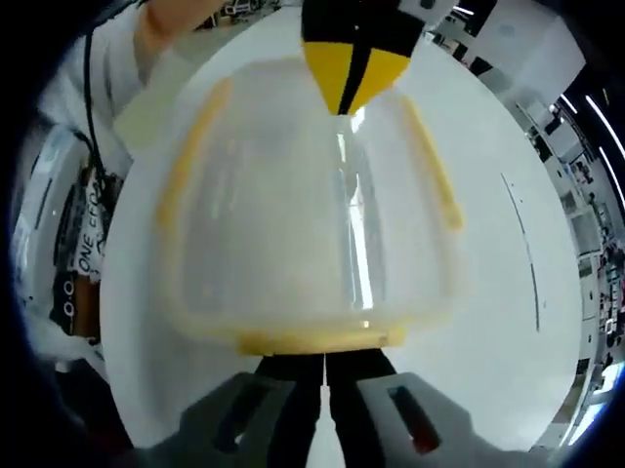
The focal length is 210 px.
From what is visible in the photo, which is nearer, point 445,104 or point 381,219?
point 381,219

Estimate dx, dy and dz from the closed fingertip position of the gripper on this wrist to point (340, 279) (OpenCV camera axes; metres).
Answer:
(0.000, -0.023, 0.024)

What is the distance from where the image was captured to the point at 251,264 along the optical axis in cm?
14.4

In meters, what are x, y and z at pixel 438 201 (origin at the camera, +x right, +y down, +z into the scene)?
(0.125, -0.038, 0.199)

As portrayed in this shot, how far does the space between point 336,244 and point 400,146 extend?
15.2 cm

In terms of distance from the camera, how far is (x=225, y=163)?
170 mm

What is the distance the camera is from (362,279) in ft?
0.507

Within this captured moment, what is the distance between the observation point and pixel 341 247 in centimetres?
16.1

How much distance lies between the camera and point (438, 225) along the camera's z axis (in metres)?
0.188

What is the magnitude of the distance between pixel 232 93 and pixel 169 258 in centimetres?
23.0

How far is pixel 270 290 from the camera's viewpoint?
0.459 ft

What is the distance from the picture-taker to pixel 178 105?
19.3cm

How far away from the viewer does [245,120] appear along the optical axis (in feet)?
0.638

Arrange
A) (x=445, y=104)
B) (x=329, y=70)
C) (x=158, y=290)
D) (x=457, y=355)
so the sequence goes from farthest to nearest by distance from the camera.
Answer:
(x=445, y=104), (x=457, y=355), (x=158, y=290), (x=329, y=70)

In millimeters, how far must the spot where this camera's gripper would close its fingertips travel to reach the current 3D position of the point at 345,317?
15

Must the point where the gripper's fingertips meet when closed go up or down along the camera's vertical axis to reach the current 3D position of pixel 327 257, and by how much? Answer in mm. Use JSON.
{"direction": "up", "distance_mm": 39}

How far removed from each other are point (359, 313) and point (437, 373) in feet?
0.333

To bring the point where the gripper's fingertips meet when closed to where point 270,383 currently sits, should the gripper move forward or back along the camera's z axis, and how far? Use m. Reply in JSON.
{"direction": "back", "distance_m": 0.074}

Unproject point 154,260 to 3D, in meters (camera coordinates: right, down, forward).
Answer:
(-0.142, 0.021, 0.128)

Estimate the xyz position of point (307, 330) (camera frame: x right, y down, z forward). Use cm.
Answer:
(-1.2, 6.6, 13.4)

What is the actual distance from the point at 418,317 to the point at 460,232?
0.108 m

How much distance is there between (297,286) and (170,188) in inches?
5.94

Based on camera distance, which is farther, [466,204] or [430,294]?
[466,204]

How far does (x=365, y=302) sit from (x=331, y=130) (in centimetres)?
18.0

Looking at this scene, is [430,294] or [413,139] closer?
[430,294]

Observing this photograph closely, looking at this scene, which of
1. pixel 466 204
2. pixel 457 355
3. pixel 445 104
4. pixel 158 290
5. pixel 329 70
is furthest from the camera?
pixel 445 104

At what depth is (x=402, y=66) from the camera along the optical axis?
0.233 ft
